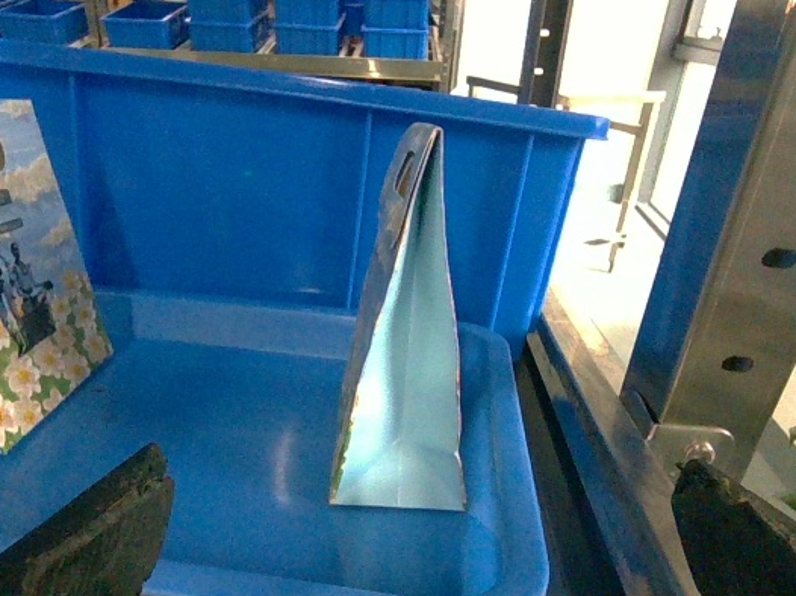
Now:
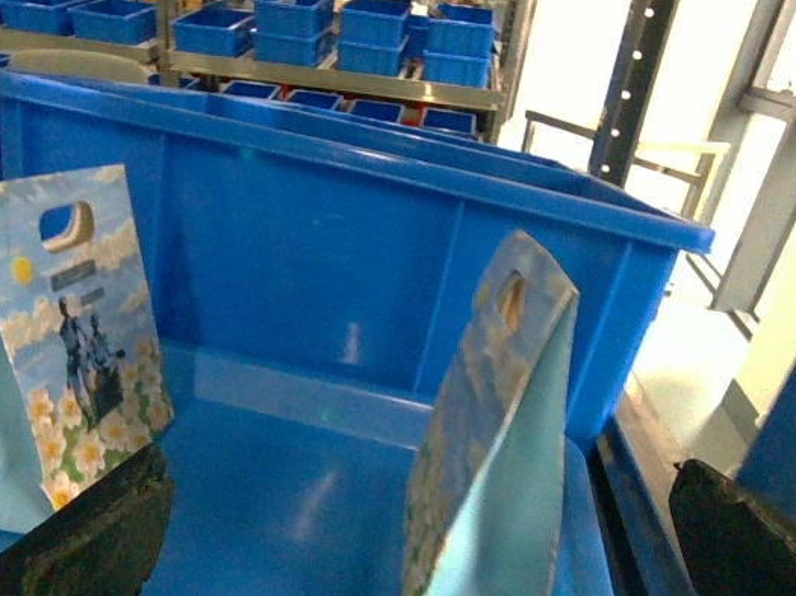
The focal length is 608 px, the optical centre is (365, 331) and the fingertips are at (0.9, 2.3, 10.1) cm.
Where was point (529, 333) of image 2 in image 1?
[411, 185]
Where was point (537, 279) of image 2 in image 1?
[422, 145]
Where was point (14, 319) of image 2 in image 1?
out of view
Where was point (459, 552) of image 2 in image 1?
[374, 409]
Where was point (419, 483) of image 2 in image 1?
[348, 373]
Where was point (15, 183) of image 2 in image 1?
out of view
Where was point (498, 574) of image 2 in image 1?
[415, 428]
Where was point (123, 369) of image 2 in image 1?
[52, 301]
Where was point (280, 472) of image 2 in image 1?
[224, 391]
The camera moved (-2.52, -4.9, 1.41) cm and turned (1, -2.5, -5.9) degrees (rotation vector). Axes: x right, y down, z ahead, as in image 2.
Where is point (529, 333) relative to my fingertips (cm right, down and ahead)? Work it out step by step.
Match in image 1: (411, 185)
Lens distortion: small
Corrected for the turn = (411, 185) rotated by (-1, 2.5, 5.9) degrees = (452, 202)
Parallax in y = 202 - 333 = -131 px
Pixels from centre = 202 - 331 = -129 px
Depth = (focal length * move down - pixels from centre * move ahead) / parallax = (608 * (-4.9) - (-129) * 1.41) / (-131) = (-2979.2 - (-181.89)) / (-131) = -2797.31 / (-131) = 21.4 cm
Right of the camera = (x - centre x) * depth / focal length = (529 - 365) * 21.4 / 608 = 5.8 cm
Down from the camera = (y - centre y) * depth / focal length = (333 - 331) * 21.4 / 608 = 0.1 cm
From the fingertips = (right, down, depth) - fingertips = (5.8, 0.1, 21.4) - (0.9, 2.3, 10.1) = (4.9, -2.2, 11.3) cm
Between the fingers? no
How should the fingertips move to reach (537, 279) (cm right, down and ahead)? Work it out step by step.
Match in image 1: (422, 145)
Lens distortion: small
Corrected for the turn = (422, 145) rotated by (-1, 2.5, 5.9) degrees = (467, 164)
Parallax in y = 164 - 279 = -115 px
Pixels from centre = 164 - 331 = -167 px
Depth = (focal length * move down - pixels from centre * move ahead) / parallax = (608 * (-4.9) - (-167) * 1.41) / (-115) = (-2979.2 - (-235.47)) / (-115) = -2743.73 / (-115) = 23.9 cm
Right of the camera = (x - centre x) * depth / focal length = (537 - 365) * 23.9 / 608 = 6.8 cm
Down from the camera = (y - centre y) * depth / focal length = (279 - 331) * 23.9 / 608 = -2.0 cm
From the fingertips = (right, down, depth) - fingertips = (6.8, -2.0, 23.9) - (0.9, 2.3, 10.1) = (5.9, -4.3, 13.8) cm
Between the fingers? no
